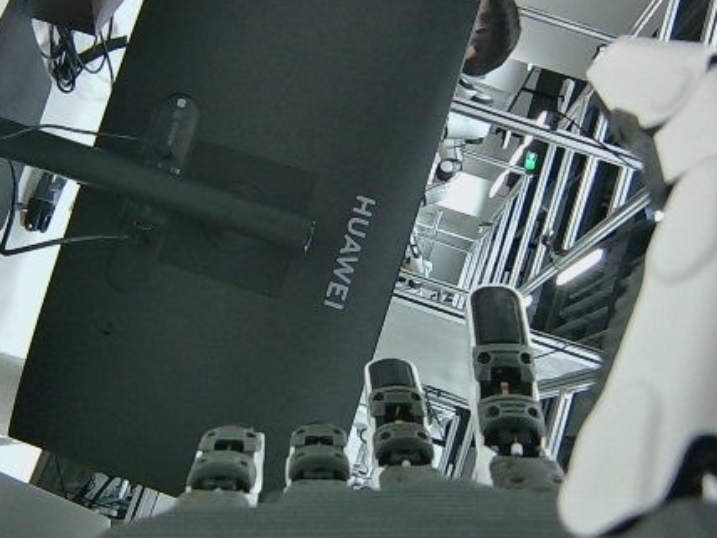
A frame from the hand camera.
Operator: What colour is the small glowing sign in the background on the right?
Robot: The small glowing sign is green.
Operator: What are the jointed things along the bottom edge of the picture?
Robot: Robot fingers
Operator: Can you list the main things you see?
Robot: A Huawei monitor, cables, robot fingers, metal framing and ceiling lights
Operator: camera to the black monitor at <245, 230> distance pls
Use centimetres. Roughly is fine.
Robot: 65 centimeters
